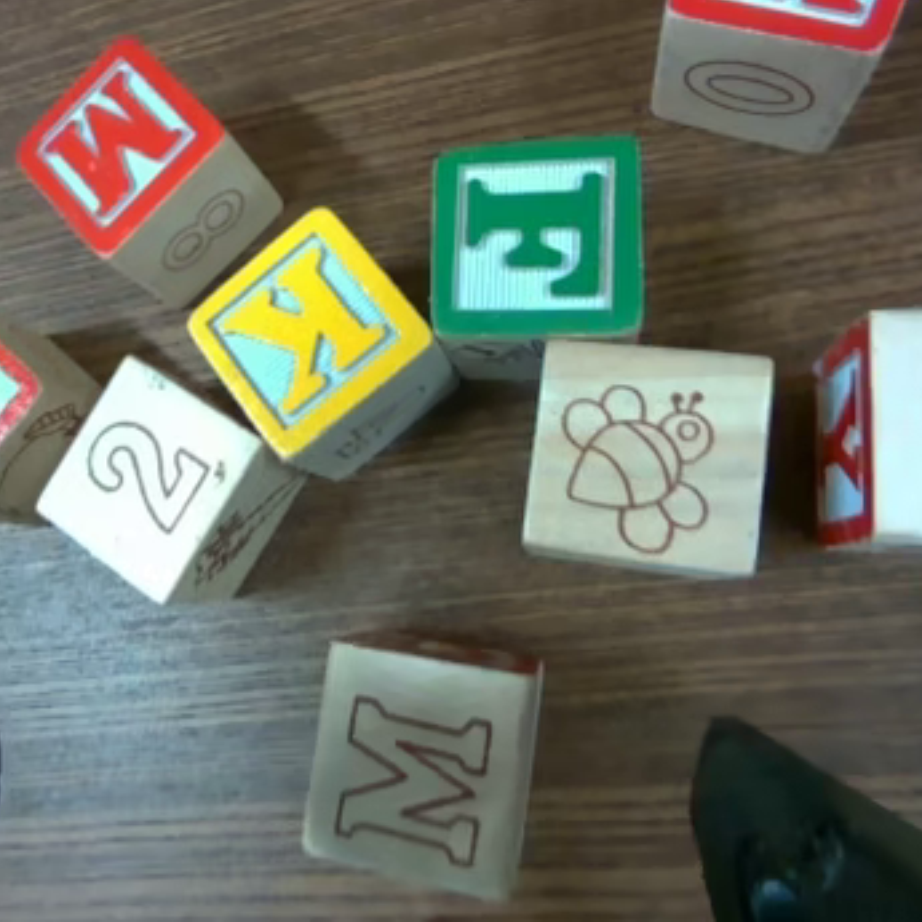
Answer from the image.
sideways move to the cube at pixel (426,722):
right 1.2 cm
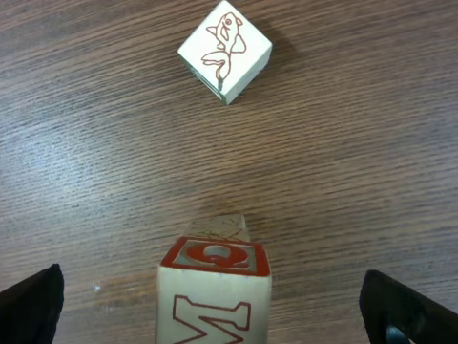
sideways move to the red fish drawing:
right 0.6 cm
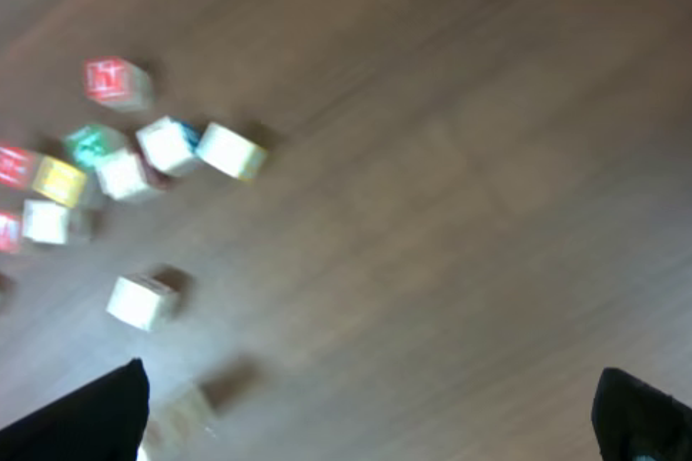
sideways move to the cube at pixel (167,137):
left 15.8 cm
